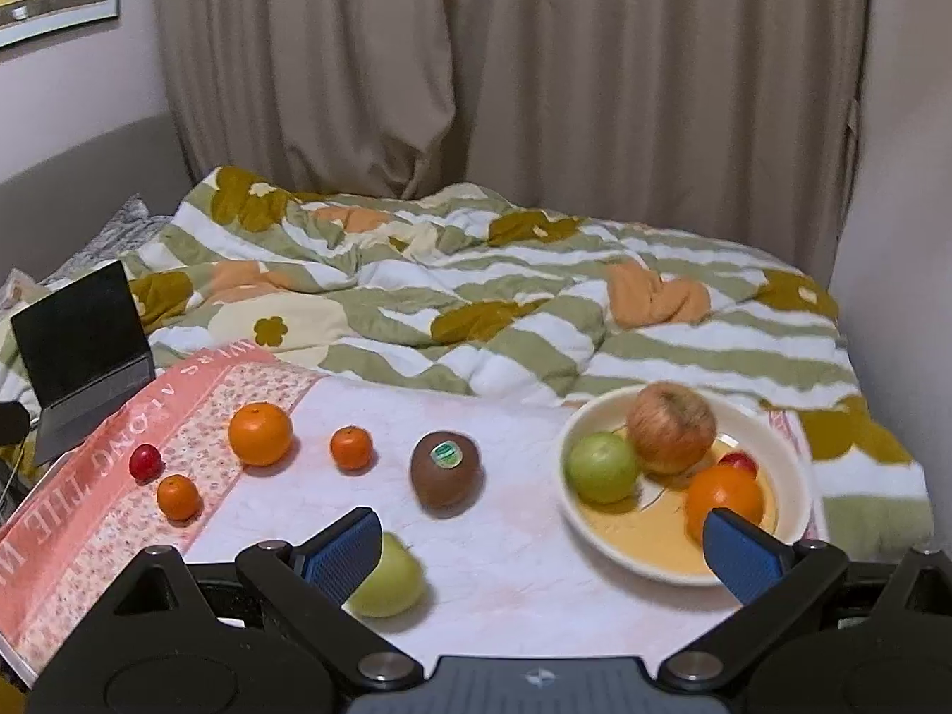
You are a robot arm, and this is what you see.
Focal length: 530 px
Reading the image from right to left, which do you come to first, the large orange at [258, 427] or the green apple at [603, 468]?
the green apple
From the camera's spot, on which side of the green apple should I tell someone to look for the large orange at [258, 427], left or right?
left
